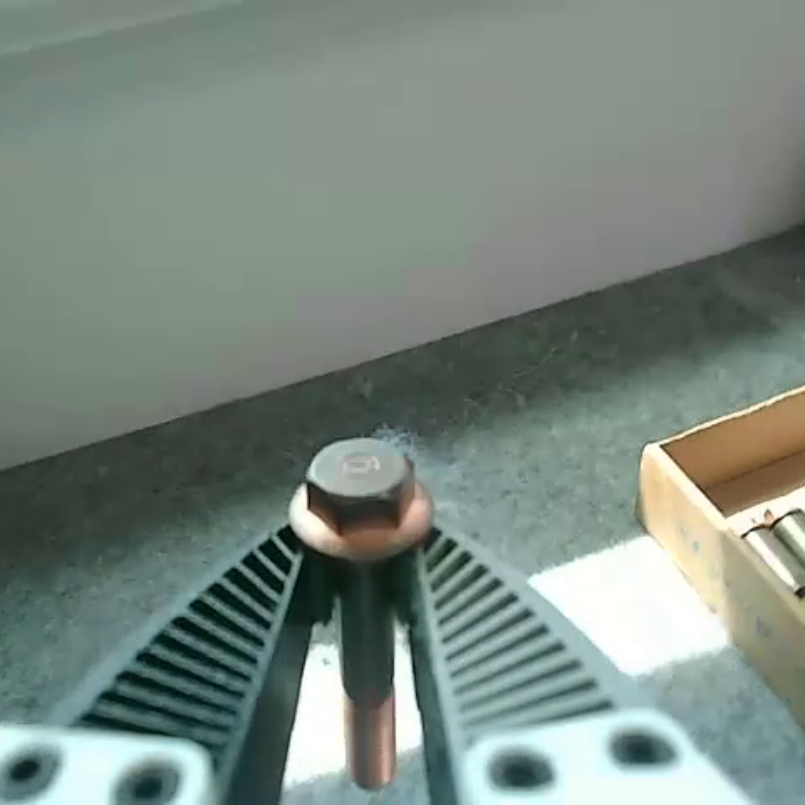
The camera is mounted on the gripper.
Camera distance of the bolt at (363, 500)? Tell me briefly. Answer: Somewhere near 11.3 centimetres.
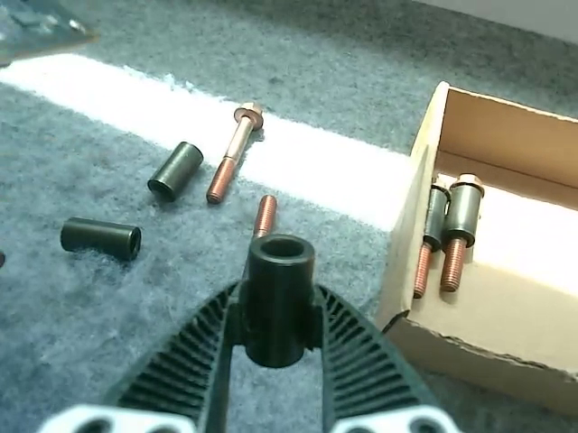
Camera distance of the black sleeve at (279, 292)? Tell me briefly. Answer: Somewhere near 11.1 centimetres.
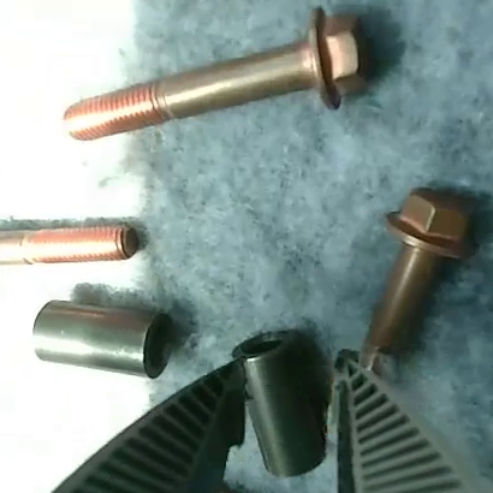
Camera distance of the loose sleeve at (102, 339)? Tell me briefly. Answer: Somewhere near 14.1 centimetres.
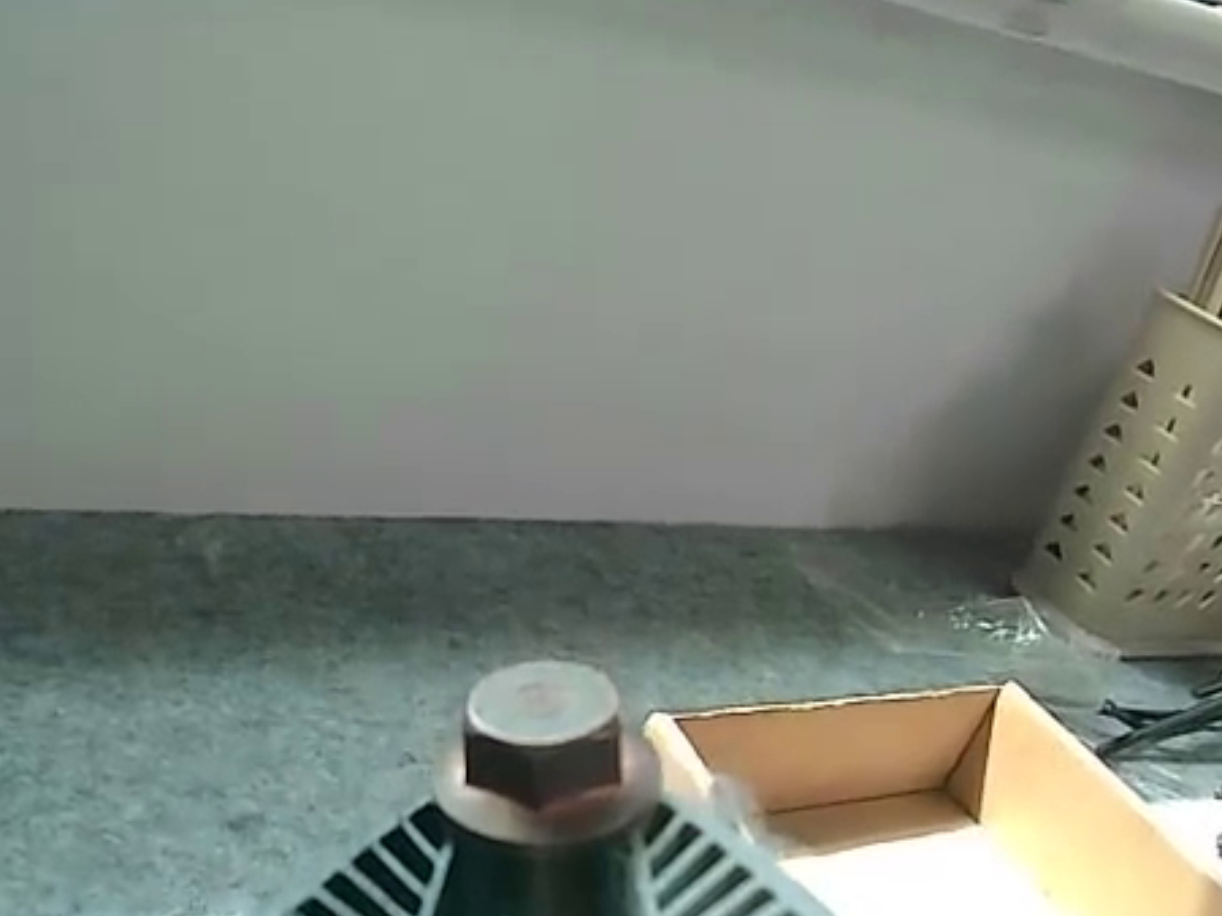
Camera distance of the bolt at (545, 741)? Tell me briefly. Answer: Somewhere near 11.5 centimetres.
